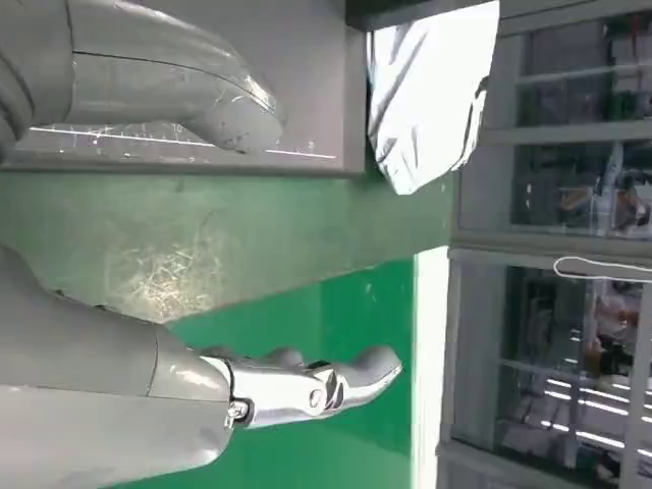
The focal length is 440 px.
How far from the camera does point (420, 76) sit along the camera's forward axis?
0.488 metres

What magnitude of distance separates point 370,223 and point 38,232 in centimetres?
40.1

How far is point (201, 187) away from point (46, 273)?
134 millimetres

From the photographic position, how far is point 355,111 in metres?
0.459

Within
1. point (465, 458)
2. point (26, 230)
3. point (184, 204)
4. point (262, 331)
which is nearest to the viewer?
point (26, 230)

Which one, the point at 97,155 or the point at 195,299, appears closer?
the point at 97,155

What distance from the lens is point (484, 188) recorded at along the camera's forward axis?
2.477 m

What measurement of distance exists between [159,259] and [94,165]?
0.309 feet

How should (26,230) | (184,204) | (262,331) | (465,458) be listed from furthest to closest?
(465,458) → (262,331) → (184,204) → (26,230)

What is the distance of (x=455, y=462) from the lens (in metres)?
2.435

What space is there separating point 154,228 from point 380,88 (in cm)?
30.5

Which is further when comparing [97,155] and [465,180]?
[465,180]

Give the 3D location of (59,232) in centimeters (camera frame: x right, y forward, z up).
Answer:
(-16.5, 25.8, 0.7)

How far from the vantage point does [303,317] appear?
0.535 metres

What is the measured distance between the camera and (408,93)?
492mm

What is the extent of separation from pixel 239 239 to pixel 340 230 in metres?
0.163

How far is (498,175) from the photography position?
244.8 centimetres

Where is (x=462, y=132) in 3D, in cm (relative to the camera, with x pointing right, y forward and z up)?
(18.1, 61.3, 15.1)

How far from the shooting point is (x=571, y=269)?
7.079 ft

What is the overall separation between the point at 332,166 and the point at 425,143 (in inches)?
5.68

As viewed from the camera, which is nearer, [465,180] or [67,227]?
[67,227]

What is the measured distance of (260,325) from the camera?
1.515ft

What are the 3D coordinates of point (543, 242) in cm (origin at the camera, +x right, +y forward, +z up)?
(106.3, 226.5, 0.7)
